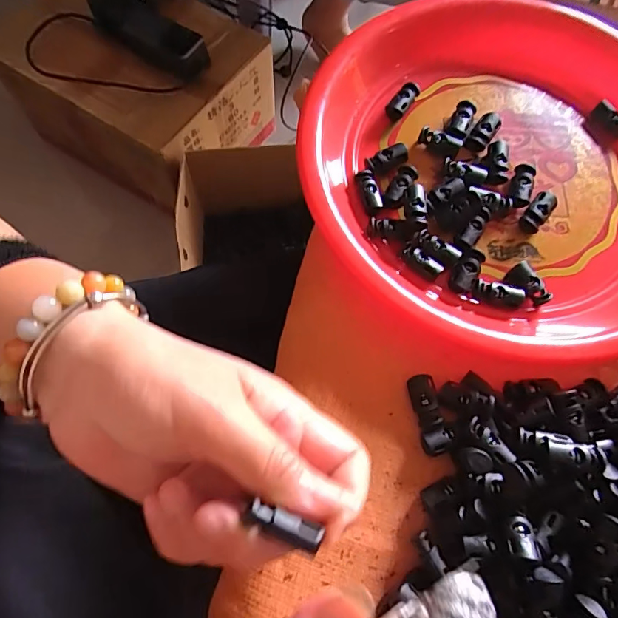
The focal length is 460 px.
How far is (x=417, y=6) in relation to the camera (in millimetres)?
320

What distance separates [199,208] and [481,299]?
60.3 centimetres

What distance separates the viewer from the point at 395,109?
1.004ft

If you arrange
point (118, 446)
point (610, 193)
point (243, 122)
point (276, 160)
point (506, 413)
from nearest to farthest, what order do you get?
1. point (118, 446)
2. point (506, 413)
3. point (610, 193)
4. point (276, 160)
5. point (243, 122)

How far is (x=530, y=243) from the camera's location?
285 millimetres

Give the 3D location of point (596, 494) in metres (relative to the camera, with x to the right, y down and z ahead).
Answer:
(0.134, 0.086, 0.216)

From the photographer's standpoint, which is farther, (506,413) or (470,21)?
(470,21)

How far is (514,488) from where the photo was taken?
0.724ft

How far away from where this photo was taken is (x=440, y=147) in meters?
0.299

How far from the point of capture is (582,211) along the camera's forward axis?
0.296 metres

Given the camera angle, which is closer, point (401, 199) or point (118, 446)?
point (118, 446)

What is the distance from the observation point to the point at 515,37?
0.333 metres

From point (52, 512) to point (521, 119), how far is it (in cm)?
37.9

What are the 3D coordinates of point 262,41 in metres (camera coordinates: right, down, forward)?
(-0.074, -0.426, 0.741)

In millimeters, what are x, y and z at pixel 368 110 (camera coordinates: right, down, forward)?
(40, -135, 315)

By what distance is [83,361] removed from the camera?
0.561 ft

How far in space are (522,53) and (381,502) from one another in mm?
323

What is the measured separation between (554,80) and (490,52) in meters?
0.051

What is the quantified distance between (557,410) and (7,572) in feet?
0.943

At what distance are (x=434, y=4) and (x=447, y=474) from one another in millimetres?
307

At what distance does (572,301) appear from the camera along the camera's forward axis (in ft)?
0.908

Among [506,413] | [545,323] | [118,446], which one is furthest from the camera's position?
[545,323]
